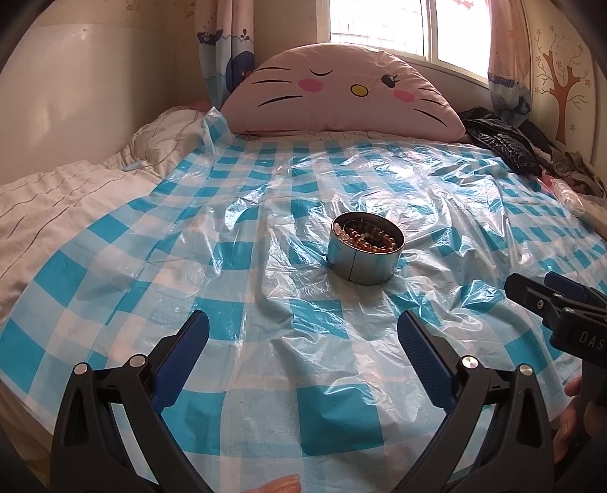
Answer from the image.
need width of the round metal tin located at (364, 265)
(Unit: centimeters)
8.8 cm.
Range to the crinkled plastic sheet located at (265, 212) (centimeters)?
38.7 cm.
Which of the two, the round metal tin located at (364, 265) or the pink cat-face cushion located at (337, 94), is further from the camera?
The pink cat-face cushion.
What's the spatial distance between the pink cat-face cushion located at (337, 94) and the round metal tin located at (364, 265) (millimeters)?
812 mm.
